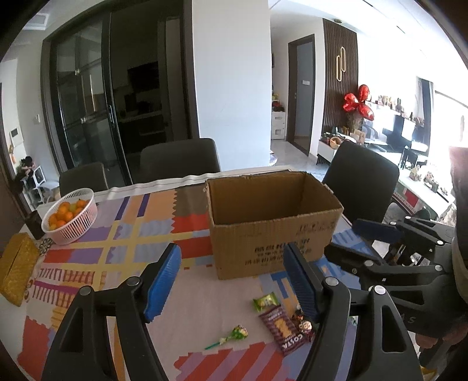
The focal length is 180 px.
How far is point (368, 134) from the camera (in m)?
2.660
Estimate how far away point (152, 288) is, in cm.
7.2
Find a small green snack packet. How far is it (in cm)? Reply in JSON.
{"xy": [270, 299], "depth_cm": 28.5}
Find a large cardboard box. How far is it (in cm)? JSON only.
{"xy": [257, 213], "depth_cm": 42.8}
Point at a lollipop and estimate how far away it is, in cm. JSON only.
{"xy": [239, 332], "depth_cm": 22.6}
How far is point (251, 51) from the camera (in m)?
1.010
